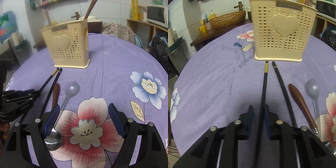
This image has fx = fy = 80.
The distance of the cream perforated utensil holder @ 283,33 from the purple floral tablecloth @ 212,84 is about nineteen centimetres.
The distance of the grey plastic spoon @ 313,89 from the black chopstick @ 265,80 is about ten centimetres.
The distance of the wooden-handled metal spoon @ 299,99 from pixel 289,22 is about fifteen centimetres.
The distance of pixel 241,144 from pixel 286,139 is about eight centimetres.
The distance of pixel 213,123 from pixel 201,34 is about one hundred three centimetres.
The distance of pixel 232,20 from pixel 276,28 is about sixty-five centimetres.
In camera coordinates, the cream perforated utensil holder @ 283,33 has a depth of fourteen centimetres.
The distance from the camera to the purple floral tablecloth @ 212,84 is seventeen centimetres.
